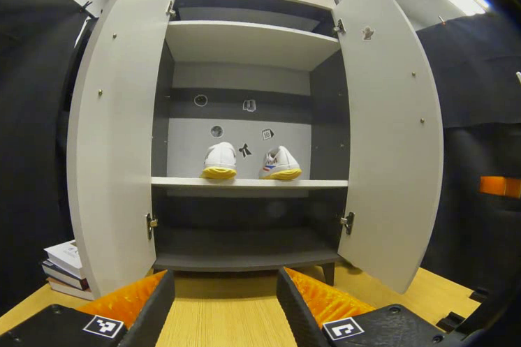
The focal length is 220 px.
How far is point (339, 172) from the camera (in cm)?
52.8
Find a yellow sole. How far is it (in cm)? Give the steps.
Location: (213, 172)
Endpoints: (202, 172), (236, 172)
Apparent size = 236 - 202 = 34 px
Real size ≈ 6.5 cm
Depth = focal length × real size / apparent size = 220 × 6.5 / 34 = 42.1 cm
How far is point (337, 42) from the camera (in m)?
0.45
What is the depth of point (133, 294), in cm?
10.3
